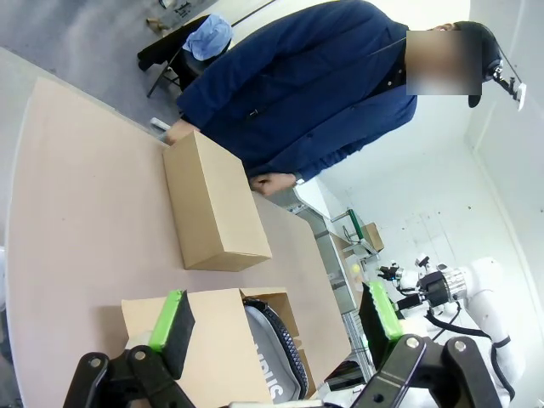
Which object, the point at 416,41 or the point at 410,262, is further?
the point at 410,262

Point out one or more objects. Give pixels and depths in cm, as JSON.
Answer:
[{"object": "pouch", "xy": [273, 348], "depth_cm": 48.9}]

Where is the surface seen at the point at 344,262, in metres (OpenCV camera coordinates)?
(0.513, 0.379, 2.114)

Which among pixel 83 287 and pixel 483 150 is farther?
pixel 483 150

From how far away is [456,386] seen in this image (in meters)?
0.075

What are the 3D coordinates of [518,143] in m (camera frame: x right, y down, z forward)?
(2.277, -0.604, 2.156)

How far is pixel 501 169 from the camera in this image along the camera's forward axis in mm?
2592

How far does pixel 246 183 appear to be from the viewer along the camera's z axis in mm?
671

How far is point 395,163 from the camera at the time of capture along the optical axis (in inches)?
137.98

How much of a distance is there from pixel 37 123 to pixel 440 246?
3580 millimetres

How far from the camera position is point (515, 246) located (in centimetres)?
260.2

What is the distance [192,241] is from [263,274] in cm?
28.8

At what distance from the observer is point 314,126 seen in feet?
2.595

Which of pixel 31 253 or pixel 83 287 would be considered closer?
pixel 31 253

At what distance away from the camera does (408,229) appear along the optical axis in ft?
10.935

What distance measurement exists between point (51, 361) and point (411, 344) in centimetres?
33.5

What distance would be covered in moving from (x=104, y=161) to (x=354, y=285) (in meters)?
1.999

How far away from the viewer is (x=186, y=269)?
511 mm
